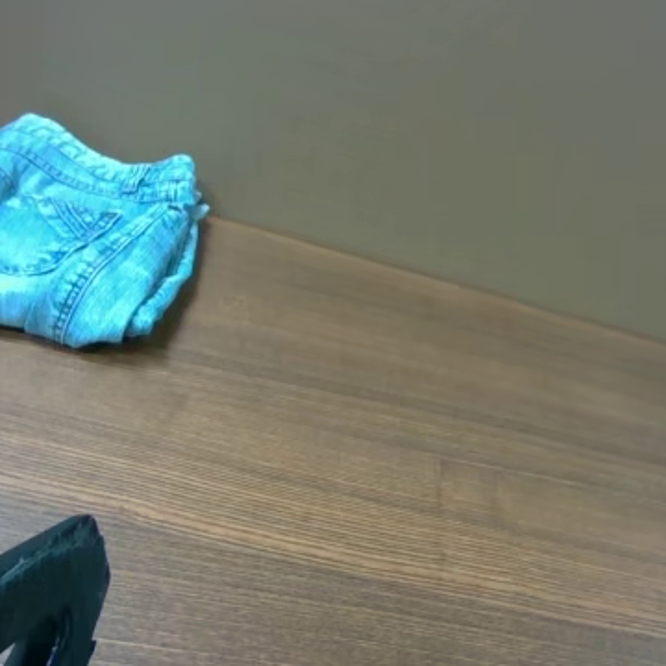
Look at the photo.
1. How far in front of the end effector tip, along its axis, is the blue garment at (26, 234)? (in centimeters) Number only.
33.6
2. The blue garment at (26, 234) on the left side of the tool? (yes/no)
Yes
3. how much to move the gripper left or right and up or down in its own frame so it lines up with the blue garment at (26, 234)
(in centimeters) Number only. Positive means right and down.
[-26.4, 4.9]
